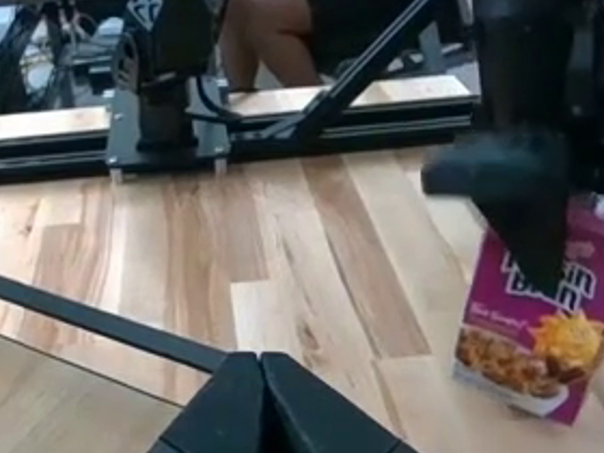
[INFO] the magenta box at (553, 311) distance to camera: 16.4 inches.
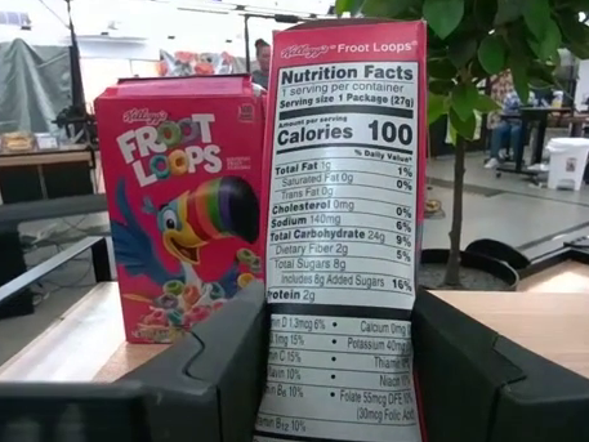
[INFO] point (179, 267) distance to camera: 7.8 inches.
